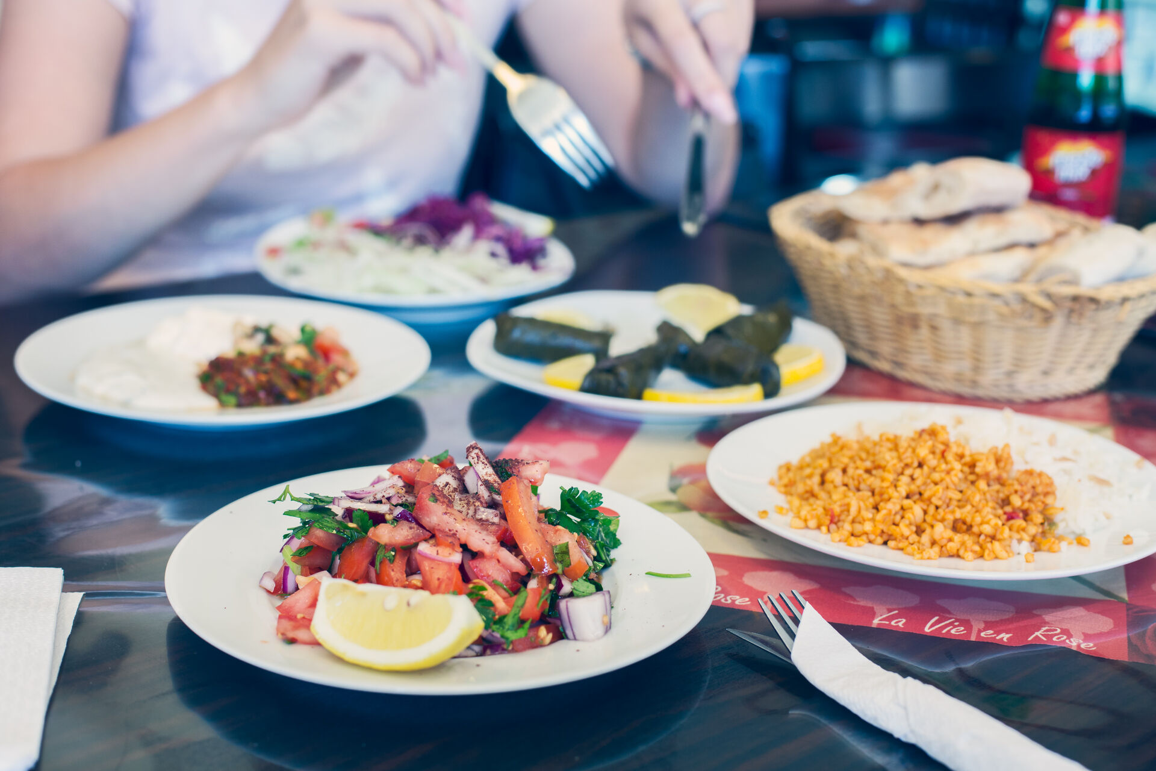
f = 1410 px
The lemon slice at [393, 624] — real length?
=> Roughly 6.4cm.
How long is the dolma plate at [636, 335] physically?
=> Roughly 22.1cm.
How long would the plate with dip and paste at [223, 361] be if I held it up to a ruler?
=> Roughly 22.8cm.
